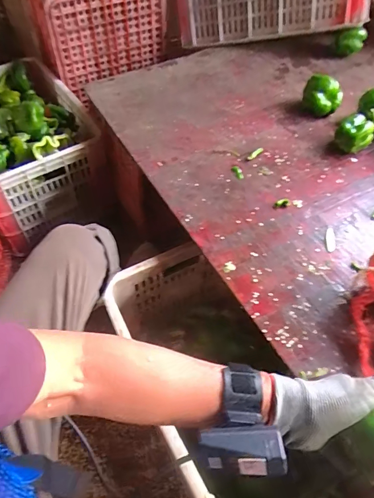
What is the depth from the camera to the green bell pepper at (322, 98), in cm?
85.9
